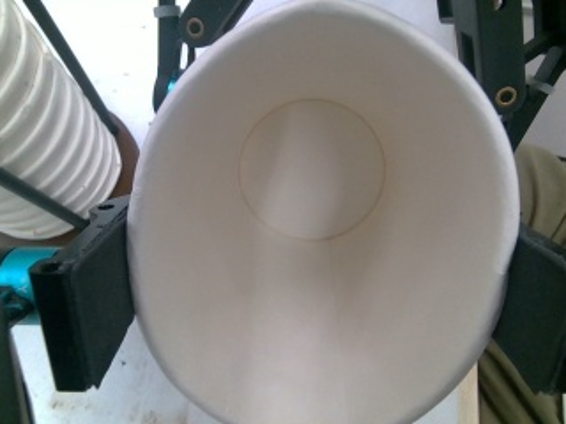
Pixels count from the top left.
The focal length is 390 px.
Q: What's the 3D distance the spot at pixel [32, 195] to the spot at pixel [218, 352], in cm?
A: I'd say 12.4 cm.
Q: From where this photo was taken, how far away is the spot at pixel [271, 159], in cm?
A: About 13.8 cm.
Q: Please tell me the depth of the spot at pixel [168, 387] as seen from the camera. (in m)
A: About 0.203 m.
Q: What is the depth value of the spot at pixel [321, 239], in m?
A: It's 0.152 m away.
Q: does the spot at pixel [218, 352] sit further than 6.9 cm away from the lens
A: yes
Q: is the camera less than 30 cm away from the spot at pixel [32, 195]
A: yes
